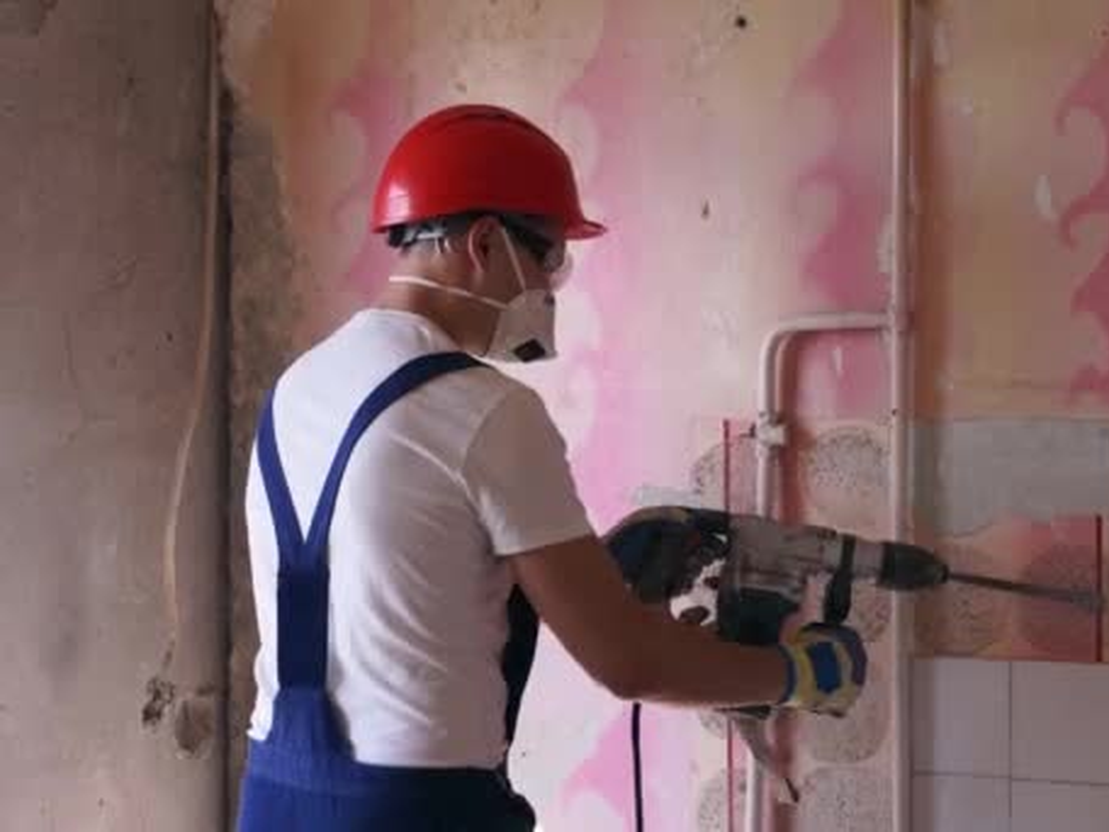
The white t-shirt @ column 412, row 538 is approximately 0.49 m in width.
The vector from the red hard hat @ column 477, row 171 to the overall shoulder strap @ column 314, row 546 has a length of 0.48 m.
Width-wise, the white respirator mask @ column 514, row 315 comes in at 0.15 m.
